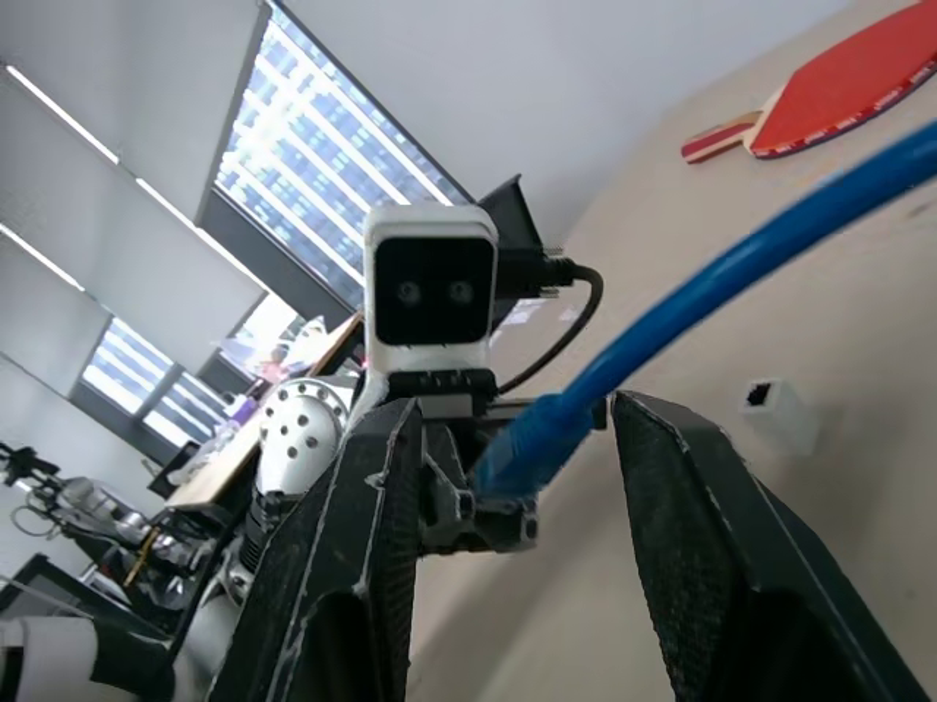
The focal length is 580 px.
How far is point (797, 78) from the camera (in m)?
0.52
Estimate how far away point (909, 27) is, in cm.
42.5
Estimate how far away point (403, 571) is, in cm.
7.1
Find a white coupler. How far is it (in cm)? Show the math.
Position in the image: (776, 413)
Edge pixels: (750, 386), (813, 449)
Apparent span = √((813 - 750)² + (449 - 386)²) = 89 px
Real span ≈ 3.8 cm
Depth = focal length · real span / apparent span = 580 · 3.8 / 89 = 24.8 cm
